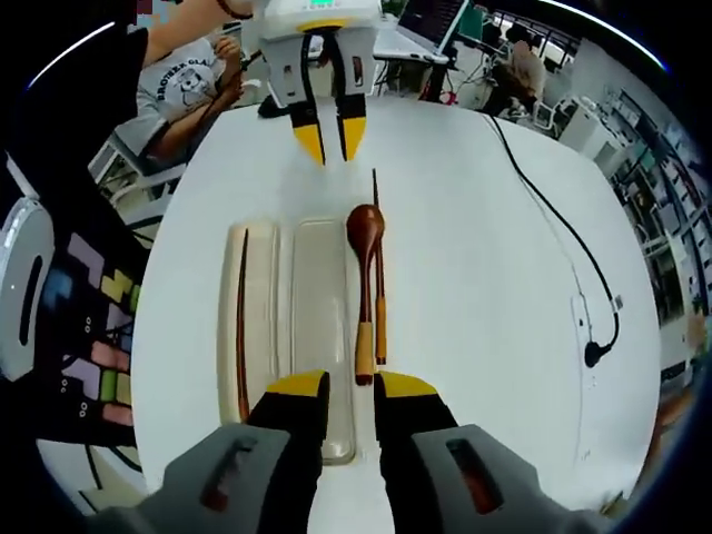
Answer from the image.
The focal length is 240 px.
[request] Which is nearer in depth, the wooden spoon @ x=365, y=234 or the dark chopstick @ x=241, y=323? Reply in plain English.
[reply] That would be the dark chopstick.
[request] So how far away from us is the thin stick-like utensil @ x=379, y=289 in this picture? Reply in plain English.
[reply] The depth is 21.6 cm.
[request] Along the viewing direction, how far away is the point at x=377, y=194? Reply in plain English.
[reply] It's about 26.9 cm away.
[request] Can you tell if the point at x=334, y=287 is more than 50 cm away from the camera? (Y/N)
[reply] N
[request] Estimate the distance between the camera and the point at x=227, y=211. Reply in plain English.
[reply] About 25.4 cm.
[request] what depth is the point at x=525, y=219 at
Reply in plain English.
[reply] Somewhere near 26.8 cm.
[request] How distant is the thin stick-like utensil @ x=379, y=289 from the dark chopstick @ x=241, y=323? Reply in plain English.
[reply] Straight line: 13.5 cm.
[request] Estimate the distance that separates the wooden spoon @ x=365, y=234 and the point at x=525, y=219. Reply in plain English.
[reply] Around 24.3 cm.
